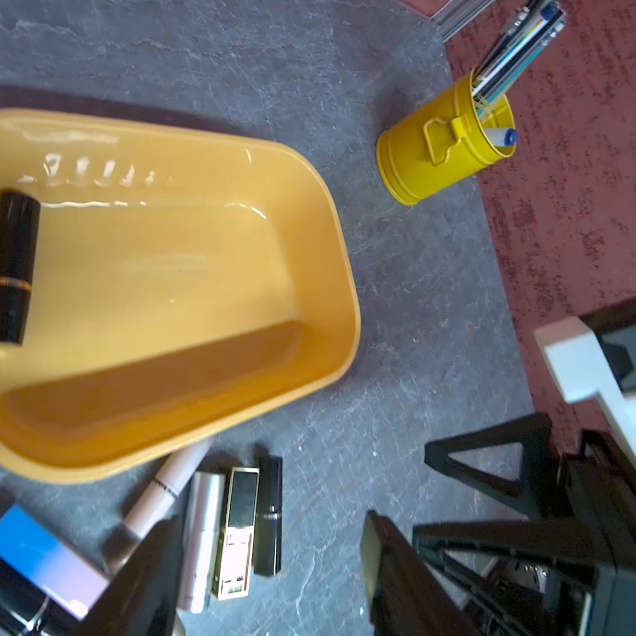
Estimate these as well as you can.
the black lipstick horizontal side vs hand ... Left
sideways move to the storage box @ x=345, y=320 ... 5.8cm right
wrist image vertical delta from the tool axis to the black lipstick ... 2.5cm up
